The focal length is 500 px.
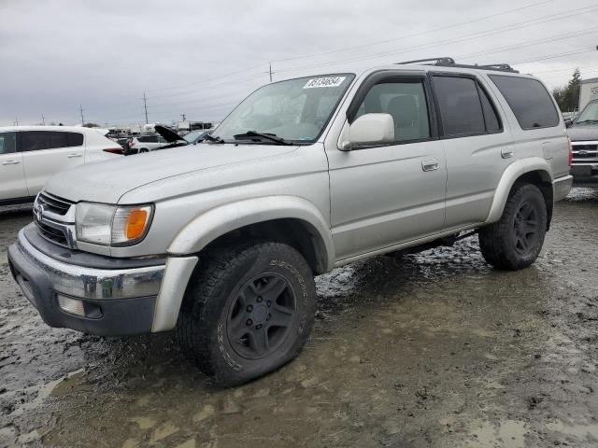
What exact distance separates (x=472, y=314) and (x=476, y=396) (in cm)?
121

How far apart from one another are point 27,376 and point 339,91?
2.71 meters

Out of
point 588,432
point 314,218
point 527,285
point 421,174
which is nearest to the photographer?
point 588,432

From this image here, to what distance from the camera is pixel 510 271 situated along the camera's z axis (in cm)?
474

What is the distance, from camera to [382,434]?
237cm

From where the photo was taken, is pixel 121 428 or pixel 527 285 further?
pixel 527 285

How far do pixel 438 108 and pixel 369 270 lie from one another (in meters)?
1.82

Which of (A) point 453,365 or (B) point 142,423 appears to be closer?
(B) point 142,423

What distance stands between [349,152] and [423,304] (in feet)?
5.04

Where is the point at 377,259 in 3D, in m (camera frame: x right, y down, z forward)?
(0.84, 0.38, 5.32)

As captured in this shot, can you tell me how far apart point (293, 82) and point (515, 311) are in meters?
2.46

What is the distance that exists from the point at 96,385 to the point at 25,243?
37.6 inches

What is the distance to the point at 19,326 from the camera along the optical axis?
3.89 meters

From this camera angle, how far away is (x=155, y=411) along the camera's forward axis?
2633 mm

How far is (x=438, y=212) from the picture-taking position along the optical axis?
149 inches

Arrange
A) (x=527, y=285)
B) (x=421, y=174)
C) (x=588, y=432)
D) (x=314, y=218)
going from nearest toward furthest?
(x=588, y=432)
(x=314, y=218)
(x=421, y=174)
(x=527, y=285)

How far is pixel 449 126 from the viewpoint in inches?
155

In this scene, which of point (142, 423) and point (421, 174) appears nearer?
point (142, 423)

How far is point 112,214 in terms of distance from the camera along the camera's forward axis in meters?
2.45

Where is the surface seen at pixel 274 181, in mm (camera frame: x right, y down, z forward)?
(-142, -245, 2863)

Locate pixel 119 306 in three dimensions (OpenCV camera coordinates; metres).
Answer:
(-0.86, 0.40, 2.39)

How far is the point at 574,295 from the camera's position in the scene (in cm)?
411

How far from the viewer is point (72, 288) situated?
7.97 feet
